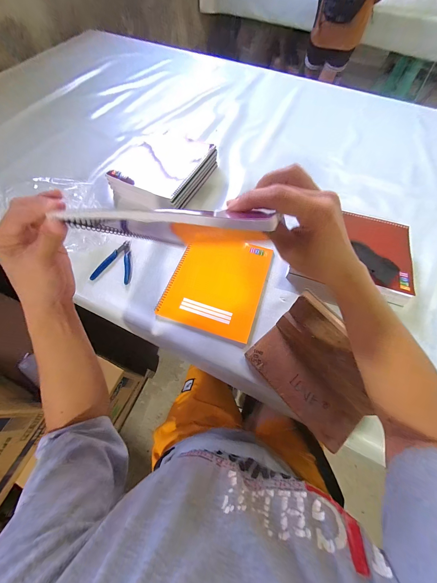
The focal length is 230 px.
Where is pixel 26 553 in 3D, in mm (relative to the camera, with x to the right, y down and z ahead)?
(-144, 196, 170)

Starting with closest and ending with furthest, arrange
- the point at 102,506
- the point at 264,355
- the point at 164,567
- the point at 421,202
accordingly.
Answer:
the point at 164,567, the point at 102,506, the point at 264,355, the point at 421,202

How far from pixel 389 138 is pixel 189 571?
43.81 inches

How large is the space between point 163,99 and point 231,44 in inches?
66.10

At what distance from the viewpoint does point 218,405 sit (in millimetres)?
538

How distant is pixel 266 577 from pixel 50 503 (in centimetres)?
18.8

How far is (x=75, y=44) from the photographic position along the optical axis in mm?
1000

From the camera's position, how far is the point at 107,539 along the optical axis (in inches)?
7.29

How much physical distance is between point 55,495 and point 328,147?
100.2 centimetres

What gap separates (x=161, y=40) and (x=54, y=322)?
2160 mm

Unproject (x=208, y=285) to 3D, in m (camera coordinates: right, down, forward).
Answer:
(-0.022, -0.012, 0.514)

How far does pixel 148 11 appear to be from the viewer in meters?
1.39

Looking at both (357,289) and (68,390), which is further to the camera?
(68,390)

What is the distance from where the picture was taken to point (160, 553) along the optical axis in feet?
0.56

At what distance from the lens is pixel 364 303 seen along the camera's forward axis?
21.7 cm

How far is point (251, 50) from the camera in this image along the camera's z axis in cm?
188.5

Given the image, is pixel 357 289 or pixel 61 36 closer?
pixel 357 289

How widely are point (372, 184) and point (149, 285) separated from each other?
2.324 feet

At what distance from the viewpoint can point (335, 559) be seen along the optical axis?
17.7 cm

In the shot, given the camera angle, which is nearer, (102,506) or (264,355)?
(102,506)

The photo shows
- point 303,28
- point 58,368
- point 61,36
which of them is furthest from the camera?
point 303,28

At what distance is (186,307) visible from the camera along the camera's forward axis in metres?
0.49

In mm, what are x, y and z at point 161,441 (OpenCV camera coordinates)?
(-125, 329, 499)
